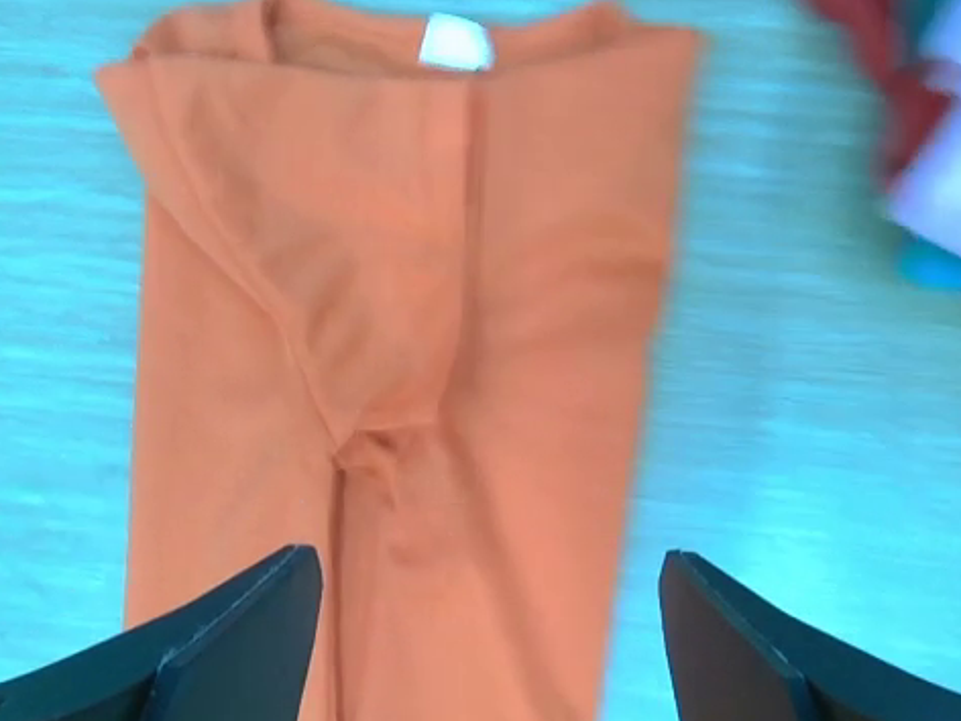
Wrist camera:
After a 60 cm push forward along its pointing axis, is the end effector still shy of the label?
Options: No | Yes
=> No
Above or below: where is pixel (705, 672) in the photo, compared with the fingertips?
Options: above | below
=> below
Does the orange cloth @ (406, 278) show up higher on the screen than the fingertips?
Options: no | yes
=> yes
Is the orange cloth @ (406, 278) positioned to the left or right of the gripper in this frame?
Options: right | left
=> left
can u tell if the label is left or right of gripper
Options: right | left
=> left
